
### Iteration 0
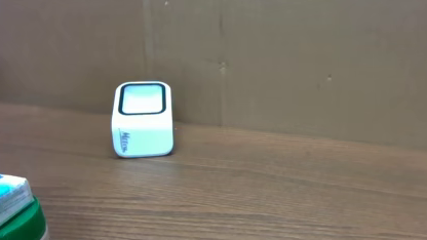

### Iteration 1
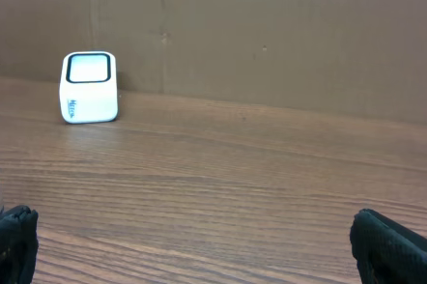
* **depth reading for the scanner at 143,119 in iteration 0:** 508 millimeters
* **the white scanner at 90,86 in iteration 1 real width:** 90 millimeters
